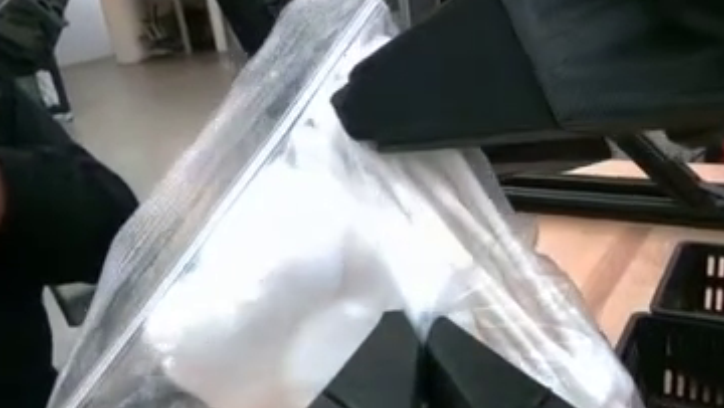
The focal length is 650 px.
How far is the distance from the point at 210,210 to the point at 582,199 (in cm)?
60.0

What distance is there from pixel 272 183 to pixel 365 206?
1.8 centimetres

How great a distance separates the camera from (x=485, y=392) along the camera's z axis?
2.91 inches

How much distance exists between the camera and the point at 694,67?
0.106 metres

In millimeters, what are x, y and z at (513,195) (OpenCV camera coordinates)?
(164, -8, 708)

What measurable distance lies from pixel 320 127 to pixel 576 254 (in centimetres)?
51.3

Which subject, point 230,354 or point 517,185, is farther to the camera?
point 517,185

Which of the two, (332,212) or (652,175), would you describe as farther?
(652,175)

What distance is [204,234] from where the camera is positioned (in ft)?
0.396

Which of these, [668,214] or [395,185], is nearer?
[395,185]

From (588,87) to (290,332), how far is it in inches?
2.62

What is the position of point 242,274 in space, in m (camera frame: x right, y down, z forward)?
(-0.022, 0.013, 0.117)

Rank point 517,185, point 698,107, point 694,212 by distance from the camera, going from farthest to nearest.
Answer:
point 517,185 > point 694,212 > point 698,107

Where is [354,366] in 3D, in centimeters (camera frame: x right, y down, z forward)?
(-0.1, 2.1, 8.1)

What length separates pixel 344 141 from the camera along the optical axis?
0.123 m

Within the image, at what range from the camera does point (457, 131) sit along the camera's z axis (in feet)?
0.376

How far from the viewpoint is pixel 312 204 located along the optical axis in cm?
12.0

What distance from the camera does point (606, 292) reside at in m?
0.520

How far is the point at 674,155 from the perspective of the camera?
60.6 centimetres

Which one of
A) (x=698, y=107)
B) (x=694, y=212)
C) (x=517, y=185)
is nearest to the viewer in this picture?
(x=698, y=107)

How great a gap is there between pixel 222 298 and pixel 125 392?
0.026 metres

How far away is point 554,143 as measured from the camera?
0.121m
